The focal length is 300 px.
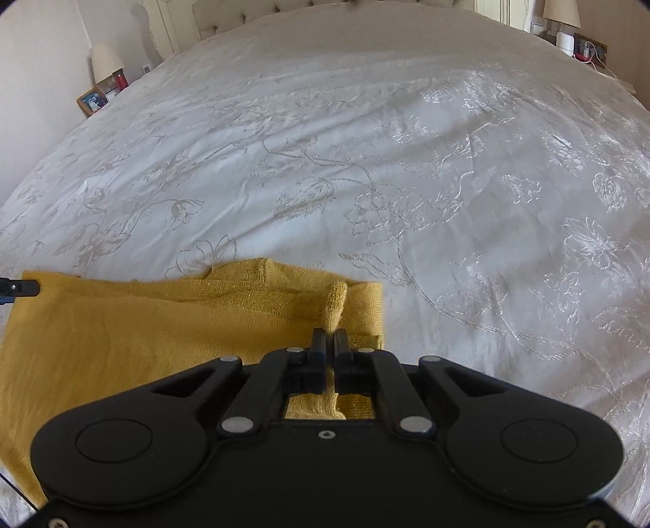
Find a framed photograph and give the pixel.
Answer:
(92,101)

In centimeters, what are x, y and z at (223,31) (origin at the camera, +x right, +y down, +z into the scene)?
(-48.7, -108.5, 100.7)

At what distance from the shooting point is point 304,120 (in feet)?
1.20

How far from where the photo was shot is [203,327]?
0.542 feet

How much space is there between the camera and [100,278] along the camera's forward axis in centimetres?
23.9

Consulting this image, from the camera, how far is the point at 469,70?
438 mm

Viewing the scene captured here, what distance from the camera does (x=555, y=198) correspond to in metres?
0.21

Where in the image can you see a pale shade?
(106,61)

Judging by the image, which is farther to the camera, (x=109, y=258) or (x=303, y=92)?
(x=303, y=92)

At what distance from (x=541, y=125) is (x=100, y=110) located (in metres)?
1.18

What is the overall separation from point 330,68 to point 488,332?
0.59 metres

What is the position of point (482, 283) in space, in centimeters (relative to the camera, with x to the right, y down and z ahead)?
(9.9, 1.0, 17.9)

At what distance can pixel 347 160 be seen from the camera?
28.4 cm

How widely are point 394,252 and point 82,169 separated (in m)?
0.65

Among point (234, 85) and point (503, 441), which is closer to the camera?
point (503, 441)

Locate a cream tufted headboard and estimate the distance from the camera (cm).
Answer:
(252, 12), 94.8 cm

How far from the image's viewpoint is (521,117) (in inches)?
12.25

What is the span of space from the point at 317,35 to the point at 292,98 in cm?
54.6

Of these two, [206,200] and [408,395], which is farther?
[206,200]

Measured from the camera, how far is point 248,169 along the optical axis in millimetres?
299

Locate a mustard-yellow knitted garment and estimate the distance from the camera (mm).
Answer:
[134, 337], 165 mm
